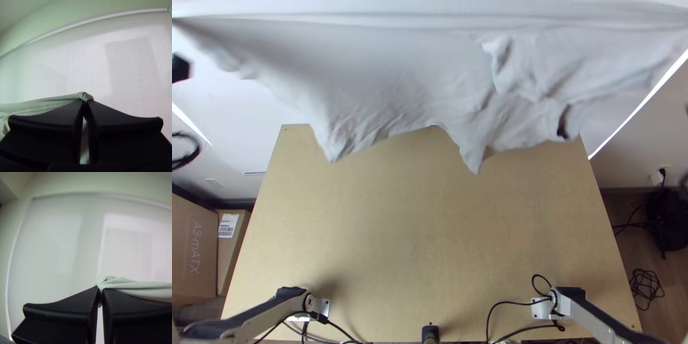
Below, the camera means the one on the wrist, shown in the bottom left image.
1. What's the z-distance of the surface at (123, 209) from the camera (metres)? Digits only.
0.598
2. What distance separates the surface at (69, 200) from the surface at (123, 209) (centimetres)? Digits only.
38.3
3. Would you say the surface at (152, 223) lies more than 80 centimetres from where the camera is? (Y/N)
N.
